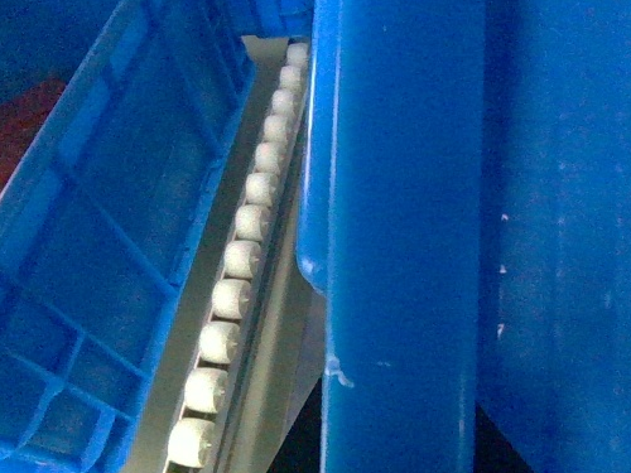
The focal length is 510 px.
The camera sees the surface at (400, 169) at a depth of 63 mm.
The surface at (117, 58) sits 322 mm from the camera.
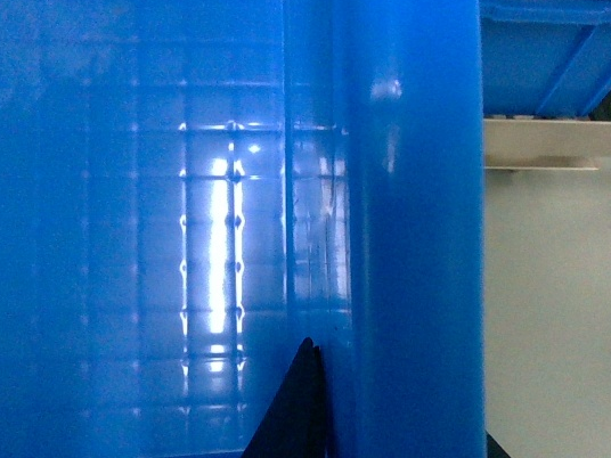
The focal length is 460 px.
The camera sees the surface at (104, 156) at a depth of 216 mm.
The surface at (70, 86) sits 219 mm from the camera.
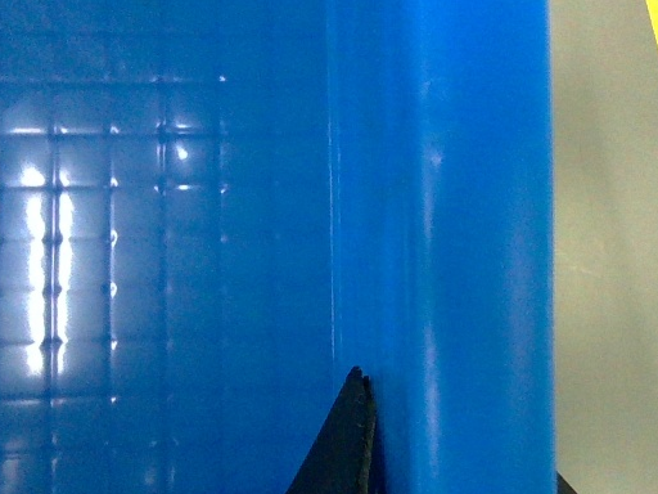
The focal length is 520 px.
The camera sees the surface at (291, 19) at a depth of 226 mm.
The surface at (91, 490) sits 208 mm from the camera.
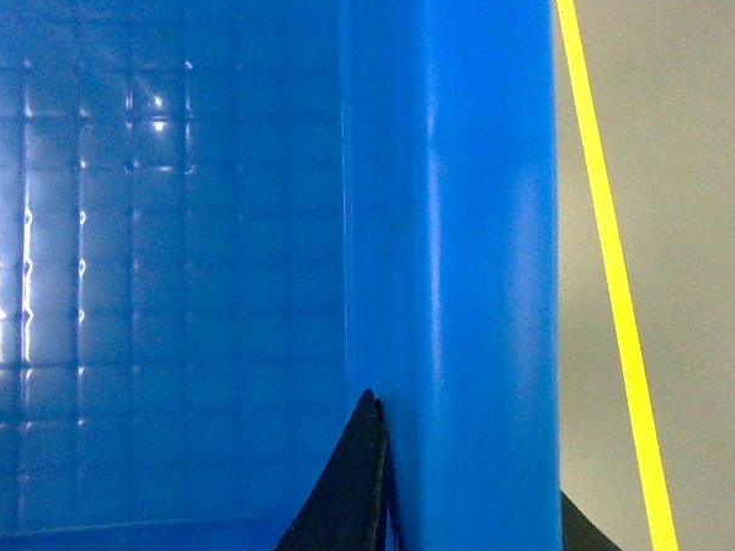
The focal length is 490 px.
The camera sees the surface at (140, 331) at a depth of 212 mm.
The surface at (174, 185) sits 218 mm from the camera.
